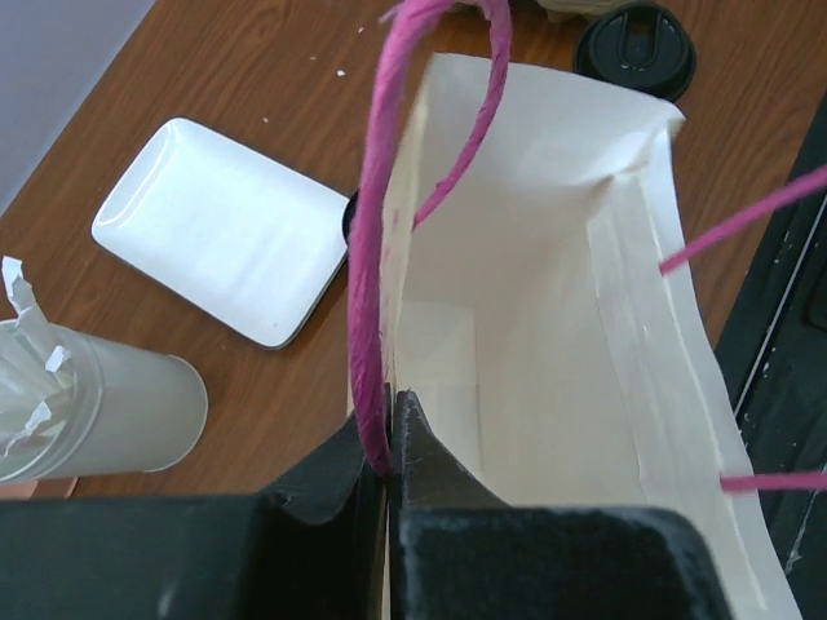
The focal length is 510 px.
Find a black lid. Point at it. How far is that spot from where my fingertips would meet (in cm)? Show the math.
Where the fingertips would meet: pixel (393, 397), depth ≈ 14.8 cm
Black lid: pixel (636, 45), depth ≈ 36.6 cm
Forward = object depth - fingertip depth = 36.6 - 14.8 = 21.8 cm
Right of the fingertips ≈ 16.6 cm
Down from the fingertips ≈ -22.2 cm
Distance = √(forward² + right² + down²) = √(21.8² + 16.6² + (-22.2)²) = 35.3 cm
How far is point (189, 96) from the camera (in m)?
0.549
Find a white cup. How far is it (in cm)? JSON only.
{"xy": [116, 413], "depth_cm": 34.7}
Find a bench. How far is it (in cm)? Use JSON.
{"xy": [233, 65], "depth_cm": 55.2}
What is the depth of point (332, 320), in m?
0.459
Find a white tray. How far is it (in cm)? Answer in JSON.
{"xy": [220, 233], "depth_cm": 46.9}
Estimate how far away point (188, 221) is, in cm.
47.7
